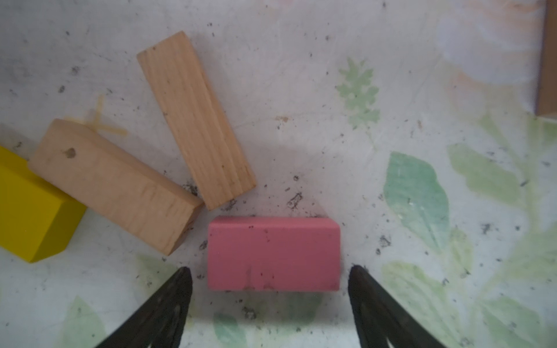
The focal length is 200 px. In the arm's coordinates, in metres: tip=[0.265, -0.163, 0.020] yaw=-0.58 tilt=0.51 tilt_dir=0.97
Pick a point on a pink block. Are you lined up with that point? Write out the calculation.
Pink block: pixel (279, 254)
Where the gripper would land: (270, 280)
Offset right in the picture: about 0.005 m
Offset up in the picture: about 0.014 m
Picture right, in the arm's axes = (cos(yaw), sin(yaw)) = (cos(-0.58), sin(-0.58)) = (0.836, -0.548)
Picture up, in the arm's axes = (-sin(yaw), cos(yaw)) = (0.548, 0.836)
Move = offset right * picture right + offset up * picture up = 0.005 * (0.836, -0.548) + 0.014 * (0.548, 0.836) = (0.012, 0.009) m
Goal = tip + move = (0.265, -0.163) + (0.012, 0.009) = (0.277, -0.154) m
Distance to move = sqrt(0.012^2 + 0.009^2) = 0.015 m
Lined up (within 0.02 m)? 0.015 < 0.02, so yes
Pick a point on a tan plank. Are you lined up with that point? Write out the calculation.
Tan plank: pixel (169, 62)
Where the gripper would land: (270, 280)
Offset right in the picture: about -0.045 m
Offset up in the picture: about 0.096 m
Picture right, in the arm's axes = (cos(yaw), sin(yaw)) = (cos(-0.58), sin(-0.58)) = (0.836, -0.548)
Picture up, in the arm's axes = (-sin(yaw), cos(yaw)) = (0.548, 0.836)
Move = offset right * picture right + offset up * picture up = -0.045 * (0.836, -0.548) + 0.096 * (0.548, 0.836) = (0.015, 0.105) m
Goal = tip + move = (0.265, -0.163) + (0.015, 0.105) = (0.280, -0.058) m
Distance to move = sqrt(0.015^2 + 0.105^2) = 0.106 m
Lined up (within 0.02 m)? 0.106 >= 0.02, so no
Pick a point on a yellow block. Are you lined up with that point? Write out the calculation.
Yellow block: pixel (41, 214)
Where the gripper would land: (270, 280)
Offset right in the picture: about -0.102 m
Offset up in the picture: about 0.032 m
Picture right, in the arm's axes = (cos(yaw), sin(yaw)) = (cos(-0.58), sin(-0.58)) = (0.836, -0.548)
Picture up, in the arm's axes = (-sin(yaw), cos(yaw)) = (0.548, 0.836)
Move = offset right * picture right + offset up * picture up = -0.102 * (0.836, -0.548) + 0.032 * (0.548, 0.836) = (-0.068, 0.083) m
Goal = tip + move = (0.265, -0.163) + (-0.068, 0.083) = (0.197, -0.080) m
Distance to move = sqrt((-0.068)^2 + 0.083^2) = 0.107 m
Lined up (within 0.02 m)? 0.107 >= 0.02, so no
